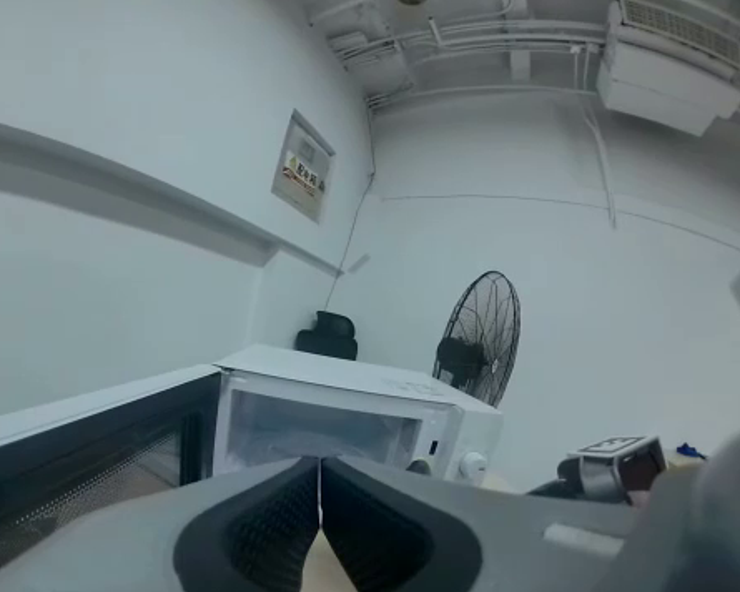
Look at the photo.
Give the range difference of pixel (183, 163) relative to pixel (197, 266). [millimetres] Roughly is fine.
approx. -230 mm
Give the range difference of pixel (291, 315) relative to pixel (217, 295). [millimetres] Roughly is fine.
approx. 414 mm
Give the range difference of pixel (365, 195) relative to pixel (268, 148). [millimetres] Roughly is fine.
approx. 910 mm
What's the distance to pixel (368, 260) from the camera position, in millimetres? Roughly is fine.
approx. 1940 mm
